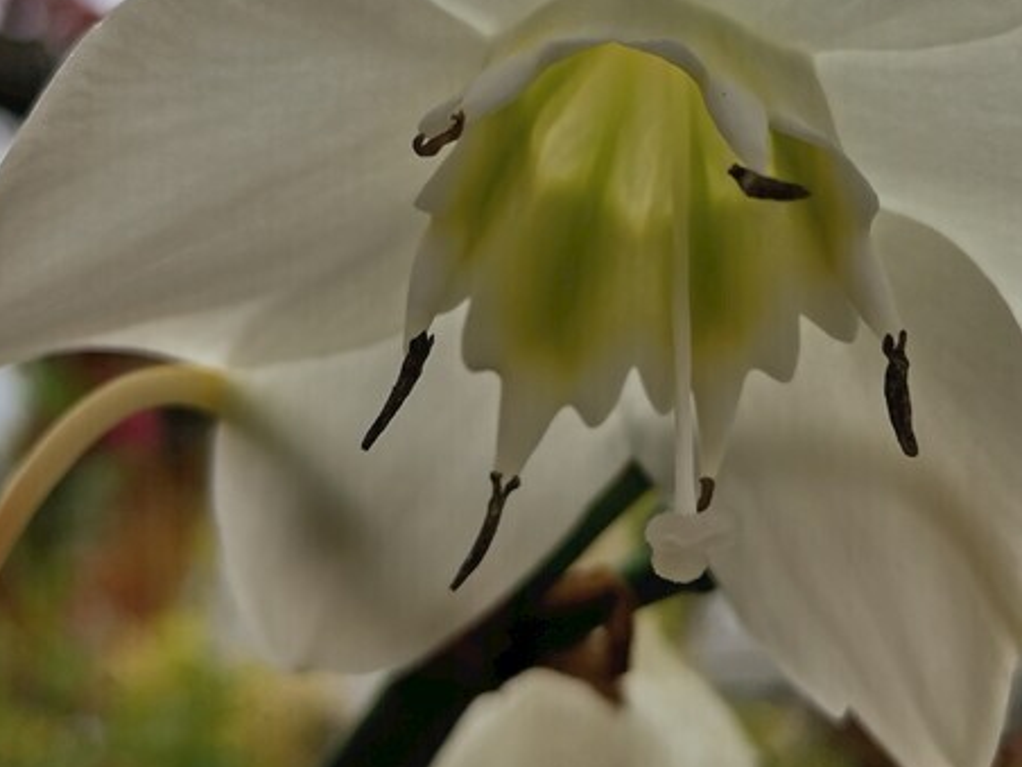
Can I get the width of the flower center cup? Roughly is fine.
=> 1 inch
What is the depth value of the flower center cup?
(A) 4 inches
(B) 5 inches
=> (B) 5 inches
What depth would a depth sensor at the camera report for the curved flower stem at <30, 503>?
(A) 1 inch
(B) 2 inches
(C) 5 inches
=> (C) 5 inches
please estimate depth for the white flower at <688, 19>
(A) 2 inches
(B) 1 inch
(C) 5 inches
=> (C) 5 inches
